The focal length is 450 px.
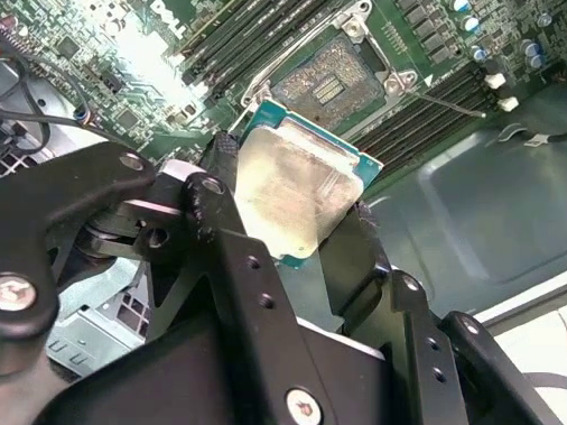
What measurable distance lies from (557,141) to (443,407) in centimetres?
24.9

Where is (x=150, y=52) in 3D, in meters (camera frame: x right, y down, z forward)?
(-0.086, -0.104, 0.285)

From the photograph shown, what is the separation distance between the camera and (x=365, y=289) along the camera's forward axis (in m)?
0.128

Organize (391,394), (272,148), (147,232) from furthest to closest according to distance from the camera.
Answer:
(272,148) → (147,232) → (391,394)

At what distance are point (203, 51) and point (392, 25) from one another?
12.0 cm

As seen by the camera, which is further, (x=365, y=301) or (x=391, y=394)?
(x=365, y=301)

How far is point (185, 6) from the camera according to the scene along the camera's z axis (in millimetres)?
271

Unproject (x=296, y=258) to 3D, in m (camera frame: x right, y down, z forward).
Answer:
(0.004, 0.016, 0.155)

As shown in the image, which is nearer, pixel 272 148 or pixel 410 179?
pixel 272 148

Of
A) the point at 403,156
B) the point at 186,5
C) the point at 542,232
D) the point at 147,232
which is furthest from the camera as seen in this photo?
the point at 403,156

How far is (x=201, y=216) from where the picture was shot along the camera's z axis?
98 millimetres

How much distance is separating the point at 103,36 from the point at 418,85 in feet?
0.684

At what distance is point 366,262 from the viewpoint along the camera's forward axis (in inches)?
5.20

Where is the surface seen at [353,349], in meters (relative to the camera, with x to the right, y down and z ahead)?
(0.014, 0.027, 0.089)

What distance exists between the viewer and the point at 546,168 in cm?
26.5

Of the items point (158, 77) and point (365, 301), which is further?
point (158, 77)

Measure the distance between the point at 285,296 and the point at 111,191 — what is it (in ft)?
0.140

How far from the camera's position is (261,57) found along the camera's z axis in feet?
0.938

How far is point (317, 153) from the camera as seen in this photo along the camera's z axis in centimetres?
14.4

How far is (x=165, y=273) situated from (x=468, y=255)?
196 millimetres

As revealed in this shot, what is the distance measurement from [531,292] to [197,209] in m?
0.172

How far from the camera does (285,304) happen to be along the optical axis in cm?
8.0

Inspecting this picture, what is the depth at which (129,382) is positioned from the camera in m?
0.060
